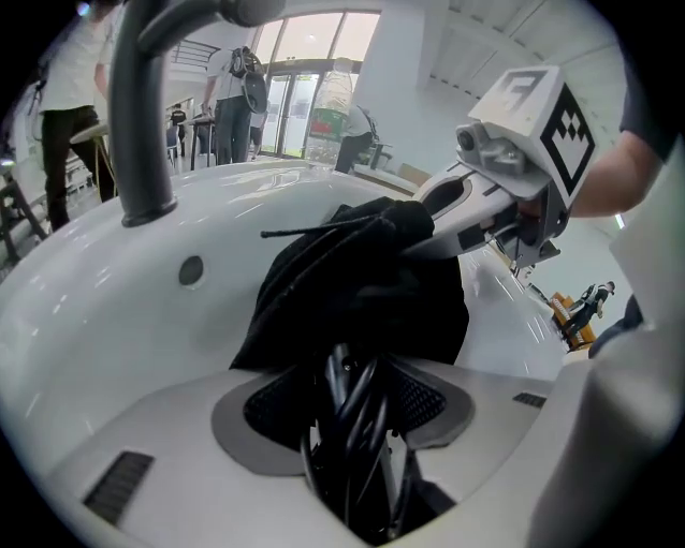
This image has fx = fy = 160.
What's the camera's distance to the spot at pixel <228, 358>?
1: 0.068 m
2: 0.104 m
2
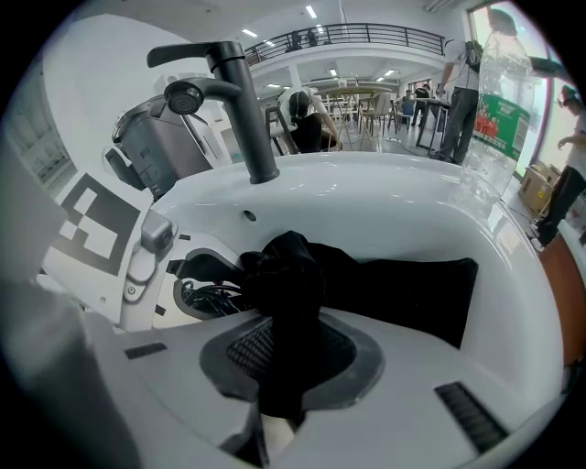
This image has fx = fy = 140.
What's the camera's distance to the spot at pixel <201, 177>?
1: 0.522 m
2: 0.073 m
3: 0.271 m
4: 0.140 m
3
